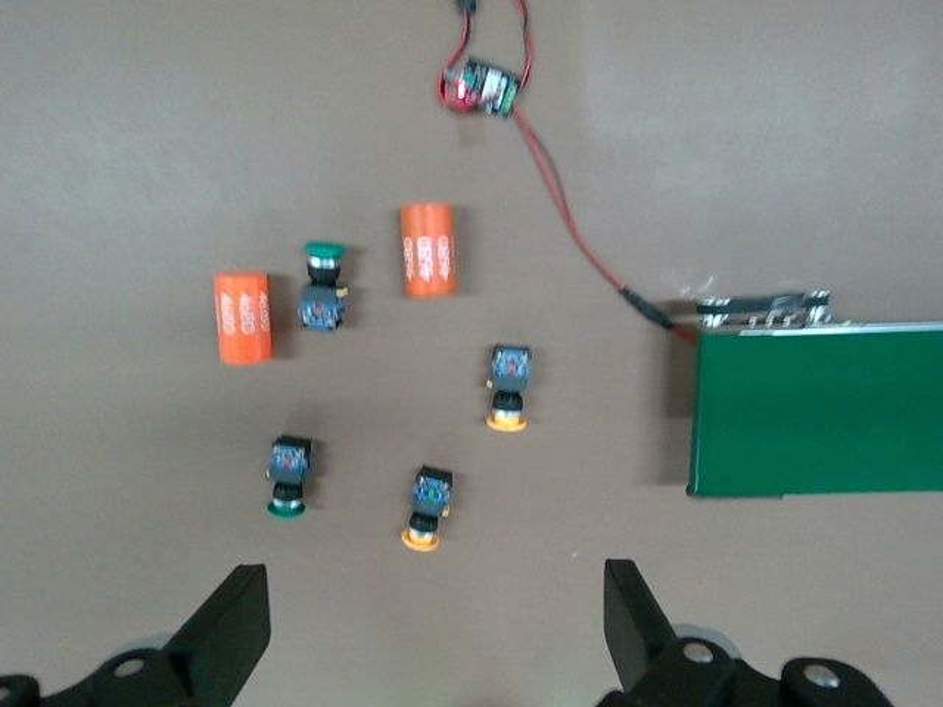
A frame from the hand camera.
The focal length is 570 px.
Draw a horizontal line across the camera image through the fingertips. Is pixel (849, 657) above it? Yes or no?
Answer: No
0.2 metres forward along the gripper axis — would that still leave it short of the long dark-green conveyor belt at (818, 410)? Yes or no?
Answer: Yes
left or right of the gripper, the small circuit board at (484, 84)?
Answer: right
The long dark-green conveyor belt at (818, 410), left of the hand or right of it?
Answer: right
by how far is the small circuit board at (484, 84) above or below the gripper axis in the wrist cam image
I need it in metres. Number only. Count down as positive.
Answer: -0.269
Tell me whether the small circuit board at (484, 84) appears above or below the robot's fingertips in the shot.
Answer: Above
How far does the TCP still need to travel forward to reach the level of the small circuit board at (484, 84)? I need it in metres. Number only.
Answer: 0.349
